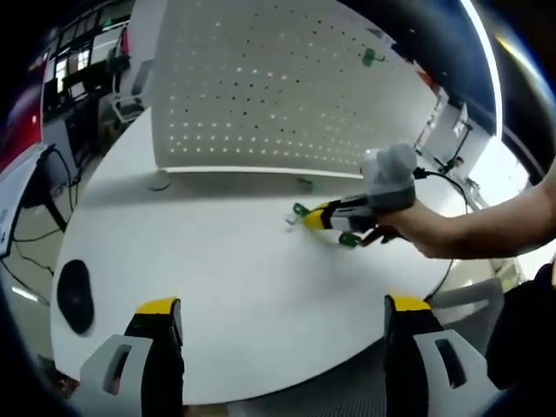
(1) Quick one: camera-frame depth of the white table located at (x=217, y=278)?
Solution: About 213 millimetres.
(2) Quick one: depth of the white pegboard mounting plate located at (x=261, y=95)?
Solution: About 269 millimetres.
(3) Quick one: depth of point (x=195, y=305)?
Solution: About 180 millimetres.
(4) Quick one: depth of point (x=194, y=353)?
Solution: About 140 millimetres.
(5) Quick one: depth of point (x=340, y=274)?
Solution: About 265 millimetres.
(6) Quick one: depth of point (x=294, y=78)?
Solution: About 258 millimetres.
